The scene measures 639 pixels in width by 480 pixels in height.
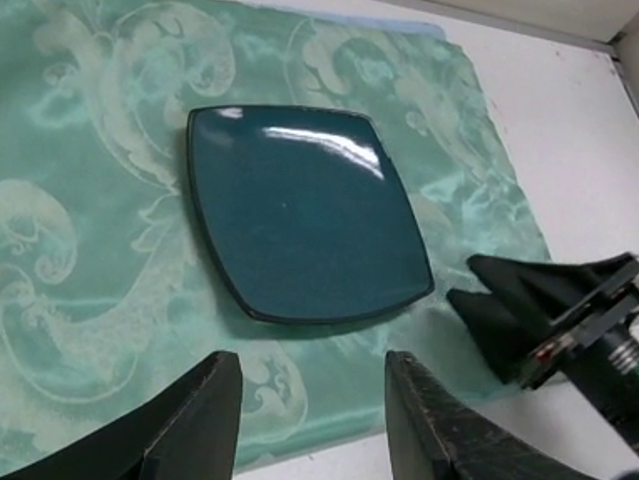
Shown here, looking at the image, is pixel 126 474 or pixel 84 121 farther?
pixel 84 121

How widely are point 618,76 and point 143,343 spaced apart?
0.74m

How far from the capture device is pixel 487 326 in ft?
1.65

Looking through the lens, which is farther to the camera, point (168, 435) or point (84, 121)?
point (84, 121)

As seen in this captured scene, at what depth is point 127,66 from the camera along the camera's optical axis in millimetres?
494

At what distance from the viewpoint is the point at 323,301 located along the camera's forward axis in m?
0.47

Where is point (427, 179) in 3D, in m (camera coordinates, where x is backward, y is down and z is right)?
(-0.596, -0.054, 0.098)

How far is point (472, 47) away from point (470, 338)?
1.182 feet

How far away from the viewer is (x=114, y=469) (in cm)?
7.9

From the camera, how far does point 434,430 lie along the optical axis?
9.2 cm

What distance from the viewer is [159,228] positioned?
1.483 ft

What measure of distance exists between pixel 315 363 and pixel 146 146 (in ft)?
0.65

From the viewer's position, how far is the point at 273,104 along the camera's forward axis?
549 millimetres

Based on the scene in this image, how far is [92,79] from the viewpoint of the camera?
1.557 feet

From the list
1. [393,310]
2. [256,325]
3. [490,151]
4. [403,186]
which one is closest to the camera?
[256,325]

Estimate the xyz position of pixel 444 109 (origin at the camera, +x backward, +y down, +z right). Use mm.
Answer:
(-652, -127, 123)

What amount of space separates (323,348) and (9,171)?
0.24 m

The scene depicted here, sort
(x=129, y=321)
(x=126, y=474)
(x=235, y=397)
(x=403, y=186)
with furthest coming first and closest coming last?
(x=403, y=186), (x=129, y=321), (x=235, y=397), (x=126, y=474)

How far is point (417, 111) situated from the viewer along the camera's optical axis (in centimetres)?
63.3

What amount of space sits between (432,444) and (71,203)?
1.271ft

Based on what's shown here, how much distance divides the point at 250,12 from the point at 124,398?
0.35 metres

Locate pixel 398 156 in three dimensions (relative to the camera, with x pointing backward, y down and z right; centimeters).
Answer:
(-59.4, -7.4, 7.1)

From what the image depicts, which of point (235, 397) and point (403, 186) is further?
point (403, 186)
